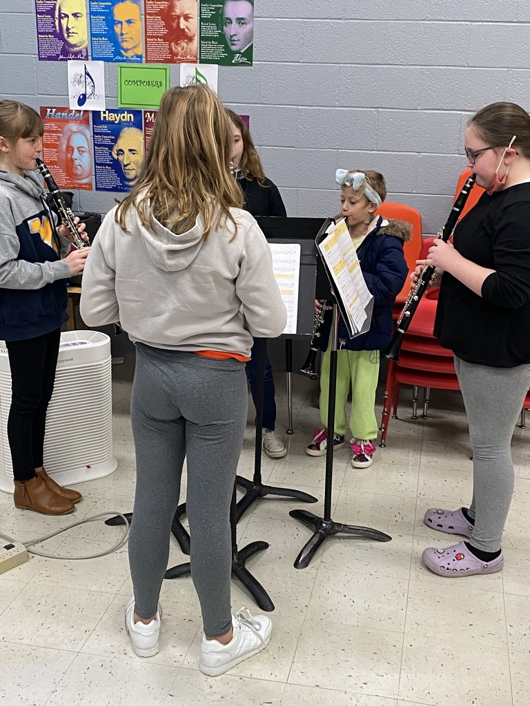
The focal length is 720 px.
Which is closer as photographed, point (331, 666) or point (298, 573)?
point (331, 666)

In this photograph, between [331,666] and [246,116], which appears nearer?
[331,666]

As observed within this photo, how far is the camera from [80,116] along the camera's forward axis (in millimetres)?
3586

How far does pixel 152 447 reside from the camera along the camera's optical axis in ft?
5.22

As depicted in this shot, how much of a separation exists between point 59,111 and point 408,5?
5.73ft

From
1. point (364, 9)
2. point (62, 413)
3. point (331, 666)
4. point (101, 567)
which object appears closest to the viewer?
point (331, 666)

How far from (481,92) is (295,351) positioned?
151 centimetres

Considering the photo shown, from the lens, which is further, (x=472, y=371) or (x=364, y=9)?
(x=364, y=9)

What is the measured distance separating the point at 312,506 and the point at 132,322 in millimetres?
1265

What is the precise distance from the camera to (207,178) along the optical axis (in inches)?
55.7

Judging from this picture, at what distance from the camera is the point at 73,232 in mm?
2346

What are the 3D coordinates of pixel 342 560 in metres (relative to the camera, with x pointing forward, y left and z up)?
(2.22, -0.24, -0.64)

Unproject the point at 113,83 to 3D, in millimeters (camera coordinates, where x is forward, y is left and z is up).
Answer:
(3520, 741, 1319)

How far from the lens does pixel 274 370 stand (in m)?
3.80

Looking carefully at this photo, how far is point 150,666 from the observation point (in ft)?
5.78

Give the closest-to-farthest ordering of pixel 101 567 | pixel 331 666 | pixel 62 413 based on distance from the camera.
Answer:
1. pixel 331 666
2. pixel 101 567
3. pixel 62 413

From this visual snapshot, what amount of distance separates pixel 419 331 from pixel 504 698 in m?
1.54

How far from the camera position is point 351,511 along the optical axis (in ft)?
8.19

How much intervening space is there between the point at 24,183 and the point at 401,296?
169 centimetres

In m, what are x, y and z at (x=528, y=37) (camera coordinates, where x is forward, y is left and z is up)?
(3.11, -1.14, 1.36)

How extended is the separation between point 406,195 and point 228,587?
2276 millimetres

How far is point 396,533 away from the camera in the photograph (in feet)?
7.80

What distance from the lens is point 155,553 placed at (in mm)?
1677
